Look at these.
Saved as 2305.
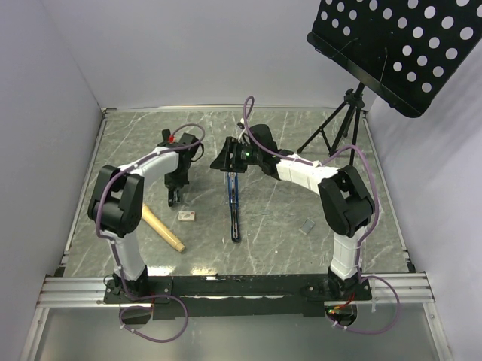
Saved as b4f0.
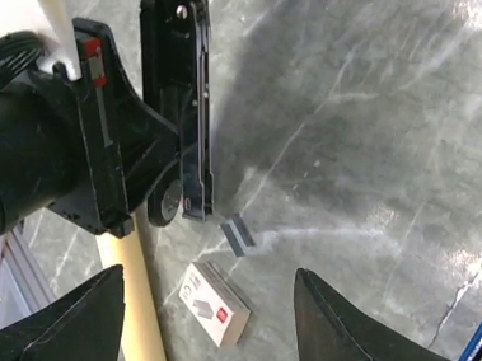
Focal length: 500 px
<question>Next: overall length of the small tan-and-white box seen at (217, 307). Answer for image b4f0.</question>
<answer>Roughly 2.3 inches at its longest.</answer>
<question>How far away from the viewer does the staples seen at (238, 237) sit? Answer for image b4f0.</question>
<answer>Roughly 13.1 inches.</answer>
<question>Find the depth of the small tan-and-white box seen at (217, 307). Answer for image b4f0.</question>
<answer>Approximately 12.9 inches.</answer>
